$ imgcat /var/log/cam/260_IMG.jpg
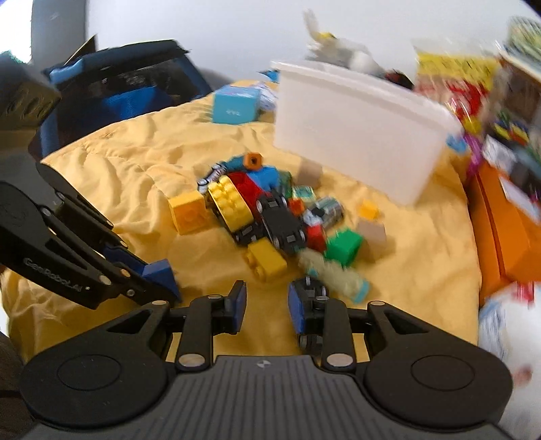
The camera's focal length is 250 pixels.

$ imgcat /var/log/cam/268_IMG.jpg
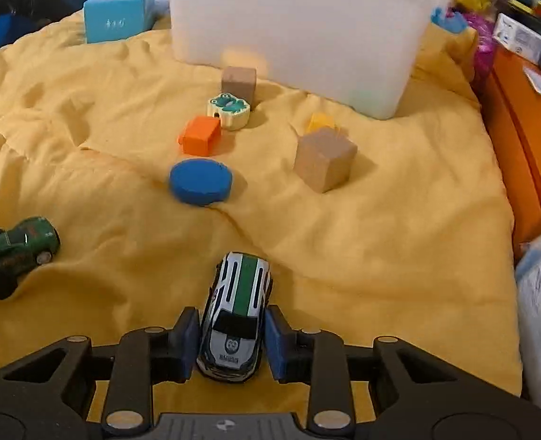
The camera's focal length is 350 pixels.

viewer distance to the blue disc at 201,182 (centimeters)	21.3
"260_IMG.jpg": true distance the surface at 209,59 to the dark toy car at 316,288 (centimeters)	114.7
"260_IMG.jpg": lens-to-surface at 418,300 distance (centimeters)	19.7
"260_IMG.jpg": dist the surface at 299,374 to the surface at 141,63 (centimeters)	77.1
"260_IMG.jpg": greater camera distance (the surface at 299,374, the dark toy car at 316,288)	dark toy car at 316,288
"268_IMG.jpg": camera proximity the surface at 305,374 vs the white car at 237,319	surface at 305,374
